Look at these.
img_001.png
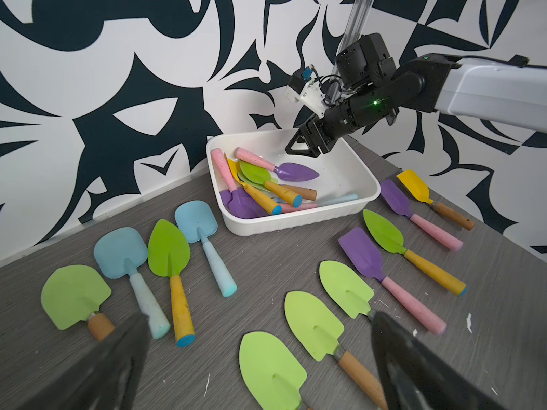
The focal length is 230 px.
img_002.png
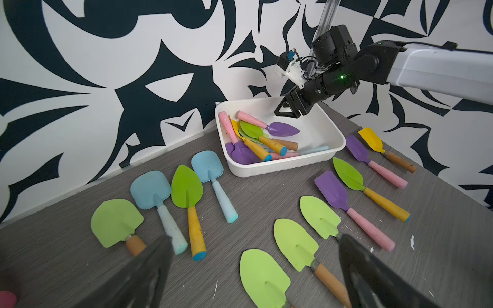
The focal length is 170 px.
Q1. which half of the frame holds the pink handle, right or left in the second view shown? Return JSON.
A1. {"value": "right"}

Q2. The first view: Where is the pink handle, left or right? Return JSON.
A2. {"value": "right"}

